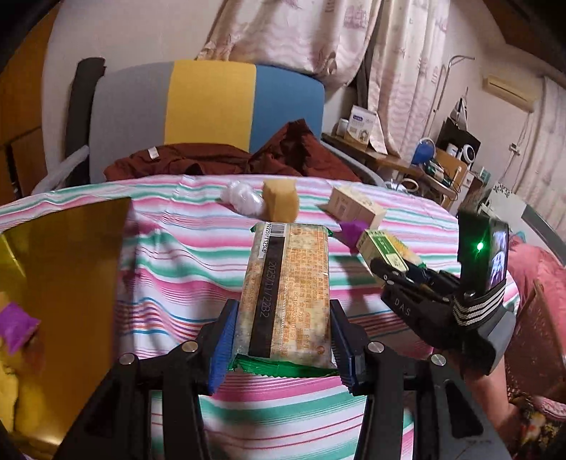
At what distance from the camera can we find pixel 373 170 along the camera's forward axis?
100.6 cm

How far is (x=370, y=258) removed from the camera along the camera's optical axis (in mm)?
249

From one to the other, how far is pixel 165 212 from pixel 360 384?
1.029 feet

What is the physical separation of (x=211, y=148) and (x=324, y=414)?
35.66 inches

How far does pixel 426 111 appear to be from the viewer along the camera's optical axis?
1329 millimetres

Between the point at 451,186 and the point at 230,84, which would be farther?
the point at 451,186

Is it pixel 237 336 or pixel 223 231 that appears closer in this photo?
pixel 237 336

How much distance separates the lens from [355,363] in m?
0.066

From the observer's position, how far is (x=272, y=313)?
10.5cm

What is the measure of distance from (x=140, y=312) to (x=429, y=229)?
593 mm

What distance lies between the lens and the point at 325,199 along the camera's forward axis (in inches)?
17.41

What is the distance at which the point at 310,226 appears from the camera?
15.2 centimetres

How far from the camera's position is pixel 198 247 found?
24.8cm

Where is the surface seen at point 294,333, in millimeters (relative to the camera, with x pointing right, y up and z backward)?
(6, -50, -98)

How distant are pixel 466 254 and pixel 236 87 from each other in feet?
3.217

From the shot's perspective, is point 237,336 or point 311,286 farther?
point 311,286

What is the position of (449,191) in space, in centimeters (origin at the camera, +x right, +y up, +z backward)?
(136.7, 34.7, -140.8)

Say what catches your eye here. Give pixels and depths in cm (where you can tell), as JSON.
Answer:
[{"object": "snack bar packet", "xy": [287, 289], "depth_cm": 11.5}, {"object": "purple packet", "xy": [17, 328]}, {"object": "gold box", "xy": [65, 282]}, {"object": "striped tablecloth", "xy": [176, 254], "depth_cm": 21.5}, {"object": "oil box", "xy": [384, 247], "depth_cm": 24.4}]
